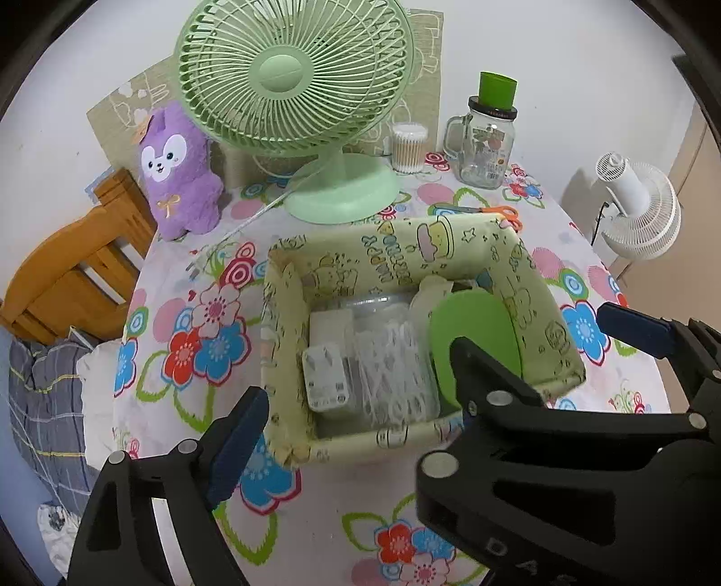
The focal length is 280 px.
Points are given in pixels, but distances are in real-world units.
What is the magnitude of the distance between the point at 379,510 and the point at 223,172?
529mm

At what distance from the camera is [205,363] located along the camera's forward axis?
25.9cm

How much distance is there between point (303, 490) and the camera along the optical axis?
19.5cm

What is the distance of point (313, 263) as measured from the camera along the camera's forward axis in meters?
0.220

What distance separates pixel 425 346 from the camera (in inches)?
8.17

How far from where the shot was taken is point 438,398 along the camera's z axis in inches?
7.60

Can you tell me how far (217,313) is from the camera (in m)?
0.291

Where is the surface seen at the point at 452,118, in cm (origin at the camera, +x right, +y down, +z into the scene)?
(13.1, -29.1, 31.9)

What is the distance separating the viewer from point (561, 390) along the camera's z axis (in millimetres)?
130

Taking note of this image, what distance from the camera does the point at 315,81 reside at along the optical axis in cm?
15.9

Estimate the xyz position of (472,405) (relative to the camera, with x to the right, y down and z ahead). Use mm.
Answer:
(33, 27, 76)

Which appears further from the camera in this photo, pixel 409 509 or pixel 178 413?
pixel 178 413

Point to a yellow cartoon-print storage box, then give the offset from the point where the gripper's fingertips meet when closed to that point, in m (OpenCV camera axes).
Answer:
(546, 316), offset (0.128, -0.034, 0.033)

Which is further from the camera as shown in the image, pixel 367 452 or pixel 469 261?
pixel 469 261

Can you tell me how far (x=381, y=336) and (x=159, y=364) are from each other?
264 millimetres

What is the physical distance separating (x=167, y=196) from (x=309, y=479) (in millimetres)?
402

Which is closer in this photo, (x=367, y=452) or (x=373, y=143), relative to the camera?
(x=367, y=452)

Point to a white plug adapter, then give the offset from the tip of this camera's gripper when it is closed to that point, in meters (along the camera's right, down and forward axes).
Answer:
(325, 376), offset (-0.026, 0.006, 0.052)

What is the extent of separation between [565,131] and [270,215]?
0.679 meters
